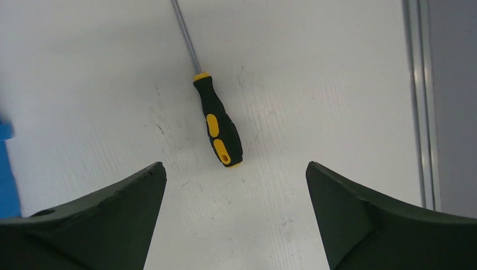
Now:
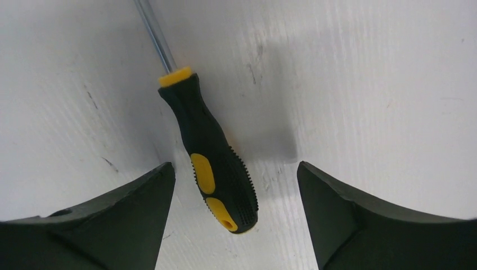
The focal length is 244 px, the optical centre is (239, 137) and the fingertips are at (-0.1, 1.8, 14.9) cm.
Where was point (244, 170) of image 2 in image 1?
[234, 127]
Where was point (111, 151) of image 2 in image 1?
[162, 120]
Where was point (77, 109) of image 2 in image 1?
[148, 96]
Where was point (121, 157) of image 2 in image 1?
[167, 124]
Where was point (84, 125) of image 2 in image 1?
[149, 105]
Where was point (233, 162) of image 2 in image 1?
[229, 122]
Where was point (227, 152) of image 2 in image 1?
[226, 117]
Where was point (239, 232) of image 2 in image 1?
[231, 165]
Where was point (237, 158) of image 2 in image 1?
[231, 121]
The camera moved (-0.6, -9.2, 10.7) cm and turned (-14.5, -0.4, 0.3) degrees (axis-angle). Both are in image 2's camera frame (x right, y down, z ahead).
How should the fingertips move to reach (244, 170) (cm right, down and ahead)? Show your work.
Match in image 1: (234, 127)
Lens distortion: small
Without the rotation = (234, 127) rotated by (14.5, 0.4, -0.3) degrees = (235, 63)
Shift in y = 63 − 170 = -107 px
Pixels from centre = 63 − 137 = -74 px
Depth = (focal length × move down − pixels from centre × move ahead) / shift = (244 × (-9.2) − (-74) × 10.7) / (-107) = (-2244.8 − (-791.8)) / (-107) = -1453 / (-107) = 13.6 cm
Right of the camera = (x − centre x) × depth / focal length = (244 − 239) × 13.6 / 244 = 0.3 cm
Down from the camera = (y − centre y) × depth / focal length = (170 − 137) × 13.6 / 244 = 1.8 cm
From the fingertips = (right, down, depth) − fingertips = (0.3, 1.8, 13.6) − (-0.1, 1.8, 14.9) = (0.4, 0.0, -1.3) cm
Between the fingers? yes
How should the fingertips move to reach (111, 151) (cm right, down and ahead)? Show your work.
Match in image 1: (162, 120)
Lens distortion: small
Without the rotation = (162, 120) rotated by (14.5, 0.4, -0.3) degrees = (160, 56)
Shift in y = 56 − 151 = -95 px
Pixels from centre = 56 − 137 = -81 px
Depth = (focal length × move down − pixels from centre × move ahead) / shift = (244 × (-9.2) − (-81) × 10.7) / (-95) = (-2244.8 − (-866.7)) / (-95) = -1378.1 / (-95) = 14.5 cm
Right of the camera = (x − centre x) × depth / focal length = (111 − 239) × 14.5 / 244 = -7.6 cm
Down from the camera = (y − centre y) × depth / focal length = (151 − 137) × 14.5 / 244 = 0.8 cm
From the fingertips = (right, down, depth) − fingertips = (-7.6, 0.8, 14.5) − (-0.1, 1.8, 14.9) = (-7.5, -1.0, -0.4) cm
Between the fingers? no
